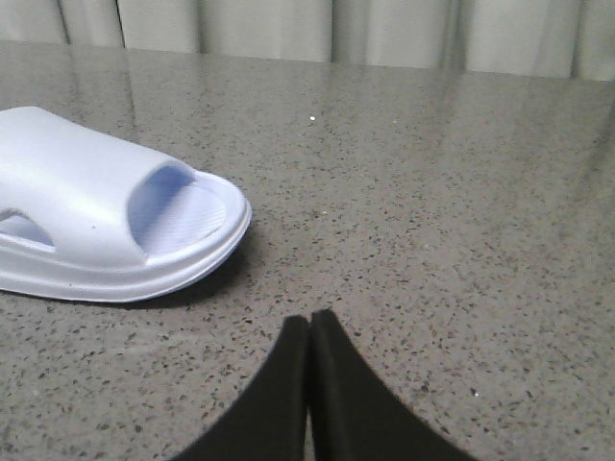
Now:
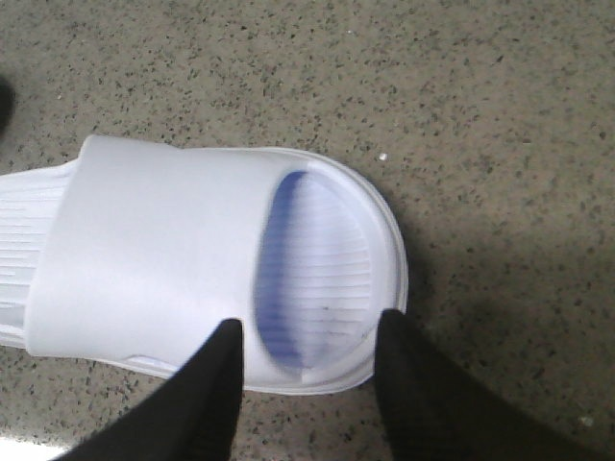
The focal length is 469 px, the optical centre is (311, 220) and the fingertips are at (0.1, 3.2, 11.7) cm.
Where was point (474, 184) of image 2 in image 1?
[305, 221]
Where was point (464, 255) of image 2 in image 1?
[290, 250]
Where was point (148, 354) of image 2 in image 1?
[24, 211]
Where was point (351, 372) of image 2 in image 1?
[188, 258]
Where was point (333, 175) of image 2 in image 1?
[215, 178]
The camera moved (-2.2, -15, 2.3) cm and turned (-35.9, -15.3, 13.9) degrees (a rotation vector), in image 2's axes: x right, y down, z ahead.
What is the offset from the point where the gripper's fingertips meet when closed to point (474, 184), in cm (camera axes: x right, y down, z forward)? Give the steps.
In image 1: (305, 221)
Lens distortion: small
Corrected for the turn = (305, 221) rotated by (35.9, 15.3, -13.9) degrees = (407, -140)
Parallax in y = -140 - 184 = -324 px
Pixels from centre = -140 - 220 = -360 px
Depth = (focal length · move down - pixels from centre · move ahead) / parallax = (469 · (-15) - (-360) · 2.3) / (-324) = (-7035 - (-828)) / (-324) = -6207 / (-324) = 19.2 cm
Right of the camera = (x - centre x) · depth / focal length = (474 - 311) · 19.2 / 469 = 6.7 cm
Down from the camera = (y - centre y) · depth / focal length = (184 - 220) · 19.2 / 469 = -1.5 cm
From the fingertips = (right, down, depth) - fingertips = (6.7, -1.5, 19.2) - (0.1, 3.2, 11.7) = (6.6, -4.7, 7.5) cm
If I closed now, would that point be between the fingertips? no
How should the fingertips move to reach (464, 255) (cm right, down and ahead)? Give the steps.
In image 1: (290, 250)
Lens distortion: small
Corrected for the turn = (290, 250) rotated by (35.9, 15.3, -13.9) degrees = (395, -91)
Parallax in y = -91 - 255 = -346 px
Pixels from centre = -91 - 220 = -311 px
Depth = (focal length · move down - pixels from centre · move ahead) / parallax = (469 · (-15) - (-311) · 2.3) / (-346) = (-7035 - (-715.3)) / (-346) = -6319.7 / (-346) = 18.3 cm
Right of the camera = (x - centre x) · depth / focal length = (464 - 311) · 18.3 / 469 = 6.0 cm
Down from the camera = (y - centre y) · depth / focal length = (255 - 220) · 18.3 / 469 = 1.4 cm
From the fingertips = (right, down, depth) - fingertips = (6.0, 1.4, 18.3) - (0.1, 3.2, 11.7) = (5.9, -1.8, 6.6) cm
If I closed now, would that point be between the fingertips? no
